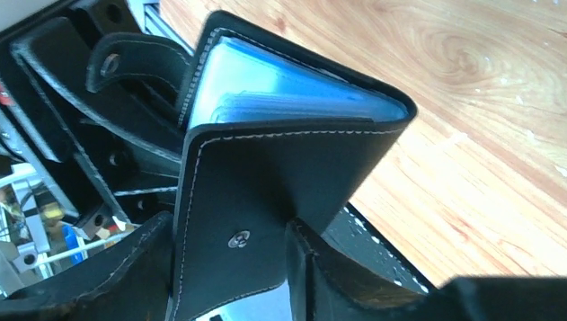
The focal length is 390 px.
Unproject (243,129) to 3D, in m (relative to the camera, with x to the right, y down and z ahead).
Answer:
(-0.010, -0.008, 0.098)

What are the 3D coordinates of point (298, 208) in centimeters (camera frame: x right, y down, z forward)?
(0.5, 1.6, 13.3)

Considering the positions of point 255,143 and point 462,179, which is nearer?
point 255,143

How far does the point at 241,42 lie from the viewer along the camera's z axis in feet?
0.414

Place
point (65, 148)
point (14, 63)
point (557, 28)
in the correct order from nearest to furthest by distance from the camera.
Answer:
point (14, 63), point (65, 148), point (557, 28)

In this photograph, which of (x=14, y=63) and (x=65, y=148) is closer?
(x=14, y=63)

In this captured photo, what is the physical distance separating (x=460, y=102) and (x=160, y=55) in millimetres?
201

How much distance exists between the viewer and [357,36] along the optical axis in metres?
0.326

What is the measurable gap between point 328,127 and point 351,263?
0.125 ft

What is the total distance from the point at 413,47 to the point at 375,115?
19.1 centimetres

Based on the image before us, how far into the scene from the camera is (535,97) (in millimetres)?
234

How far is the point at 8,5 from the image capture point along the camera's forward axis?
14.5 centimetres

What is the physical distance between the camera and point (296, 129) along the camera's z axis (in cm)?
10.5

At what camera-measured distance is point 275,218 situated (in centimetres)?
13.1

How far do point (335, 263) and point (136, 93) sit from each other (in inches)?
4.41

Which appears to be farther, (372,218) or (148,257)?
(372,218)

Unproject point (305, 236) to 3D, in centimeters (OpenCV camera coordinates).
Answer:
(0.6, 2.2, 11.4)

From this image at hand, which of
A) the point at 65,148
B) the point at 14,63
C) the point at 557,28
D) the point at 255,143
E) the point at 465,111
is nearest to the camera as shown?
the point at 255,143

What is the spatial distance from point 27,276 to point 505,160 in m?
0.943

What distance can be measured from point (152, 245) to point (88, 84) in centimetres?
7.2

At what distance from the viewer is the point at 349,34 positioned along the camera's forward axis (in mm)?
331

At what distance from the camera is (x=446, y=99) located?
0.278 m

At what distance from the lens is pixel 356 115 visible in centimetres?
11.9
